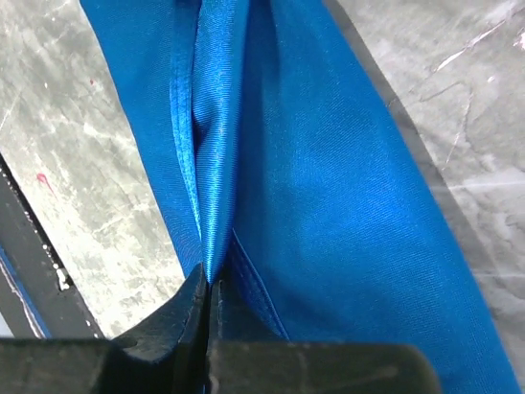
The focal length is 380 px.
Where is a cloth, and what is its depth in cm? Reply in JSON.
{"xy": [285, 177], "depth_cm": 13.8}
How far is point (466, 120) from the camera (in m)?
0.108
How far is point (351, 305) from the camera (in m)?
0.139
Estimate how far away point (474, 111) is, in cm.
10.6
